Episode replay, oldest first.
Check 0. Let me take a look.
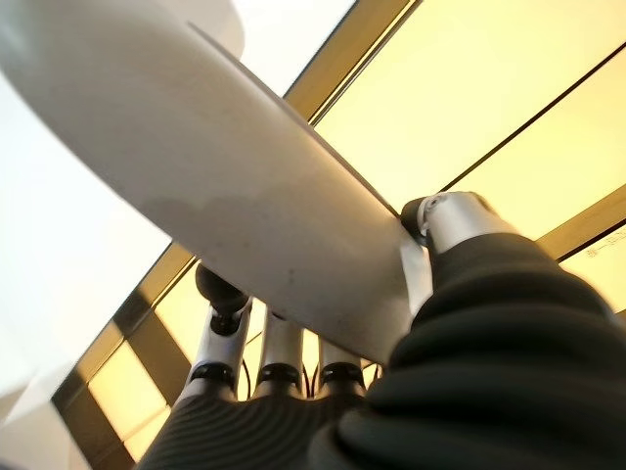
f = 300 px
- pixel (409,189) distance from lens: 40.5 cm.
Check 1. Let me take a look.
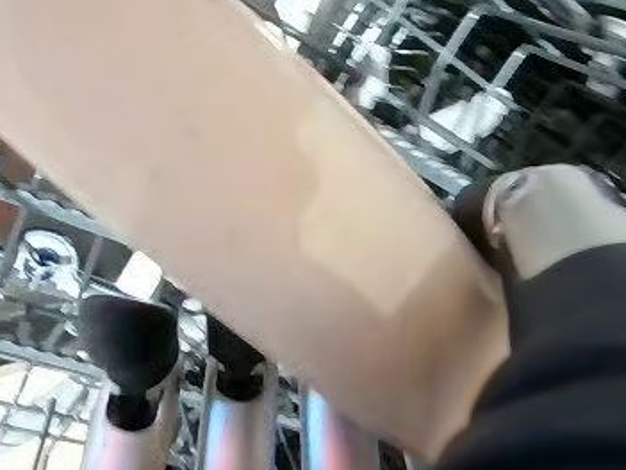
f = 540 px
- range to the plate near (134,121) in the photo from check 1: 7.3 cm.
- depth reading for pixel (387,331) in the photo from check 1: 8.0 cm.
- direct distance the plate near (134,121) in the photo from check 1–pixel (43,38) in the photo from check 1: 1.6 cm.
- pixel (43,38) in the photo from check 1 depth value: 7.1 cm.
